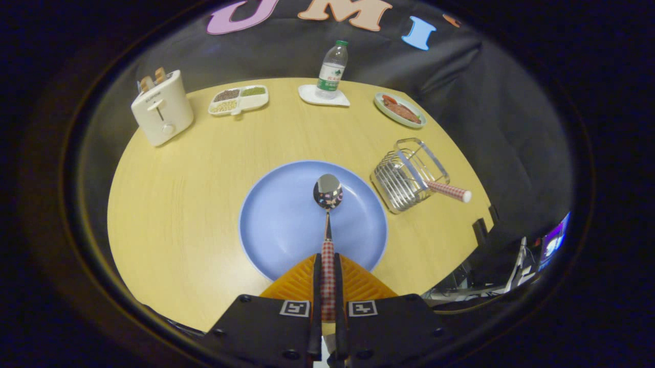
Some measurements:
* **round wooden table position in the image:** (195, 168)
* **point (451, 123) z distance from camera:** 71.0 cm
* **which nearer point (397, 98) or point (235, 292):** point (235, 292)
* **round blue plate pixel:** (277, 220)
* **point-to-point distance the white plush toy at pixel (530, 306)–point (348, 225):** no white plush toy in view
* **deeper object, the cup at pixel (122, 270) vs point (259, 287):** no cup in view
